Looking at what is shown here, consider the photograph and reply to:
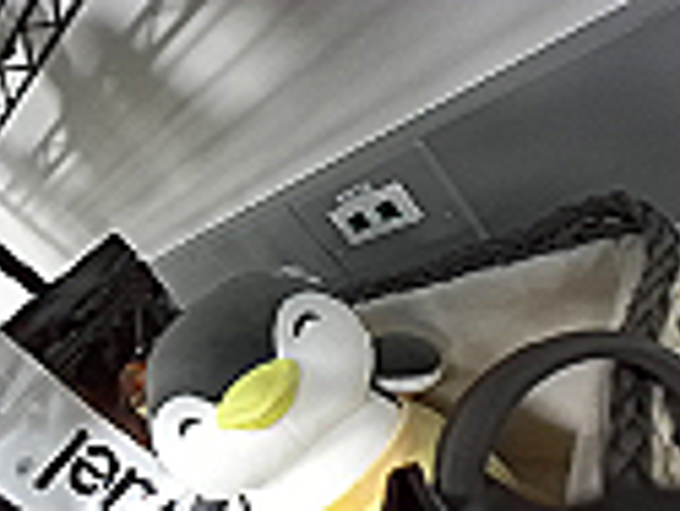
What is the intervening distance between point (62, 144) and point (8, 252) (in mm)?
196

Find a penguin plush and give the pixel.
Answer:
(274, 394)

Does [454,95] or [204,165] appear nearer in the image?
[454,95]

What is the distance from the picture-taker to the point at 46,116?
50.4 centimetres

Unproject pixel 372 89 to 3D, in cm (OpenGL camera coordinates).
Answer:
(2.4, 12.0, -34.3)

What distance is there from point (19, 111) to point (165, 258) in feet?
0.715

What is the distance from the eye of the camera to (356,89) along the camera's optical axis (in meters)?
0.347

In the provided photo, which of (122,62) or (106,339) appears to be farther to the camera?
(122,62)

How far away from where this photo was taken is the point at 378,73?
13.15 inches

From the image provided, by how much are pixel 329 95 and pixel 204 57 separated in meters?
0.108

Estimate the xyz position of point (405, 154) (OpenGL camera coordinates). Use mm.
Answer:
(45, 69, -325)

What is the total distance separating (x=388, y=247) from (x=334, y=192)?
0.203 ft

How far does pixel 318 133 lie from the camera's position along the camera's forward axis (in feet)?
1.261

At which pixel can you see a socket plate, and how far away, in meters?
(378, 209), 0.361 meters

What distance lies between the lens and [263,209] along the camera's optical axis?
1.340 feet

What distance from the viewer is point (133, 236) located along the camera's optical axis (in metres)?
0.591

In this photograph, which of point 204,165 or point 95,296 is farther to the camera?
point 204,165

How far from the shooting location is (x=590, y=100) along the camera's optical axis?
0.260 m

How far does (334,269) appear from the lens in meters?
0.417
